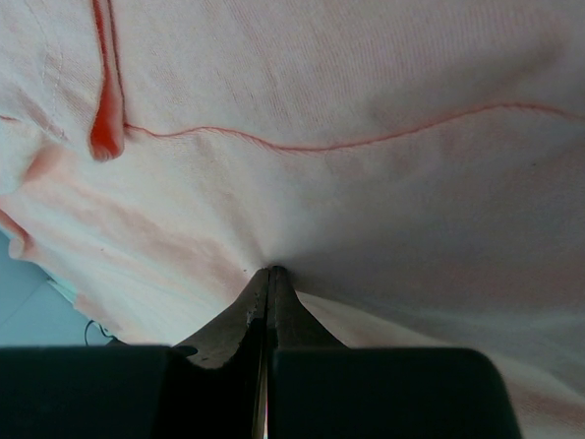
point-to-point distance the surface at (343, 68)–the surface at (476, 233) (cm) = 4.6
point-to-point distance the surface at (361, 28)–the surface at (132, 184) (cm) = 13.8
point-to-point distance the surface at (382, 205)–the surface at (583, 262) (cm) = 4.2
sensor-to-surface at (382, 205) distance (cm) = 9.6
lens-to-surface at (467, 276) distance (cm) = 9.6
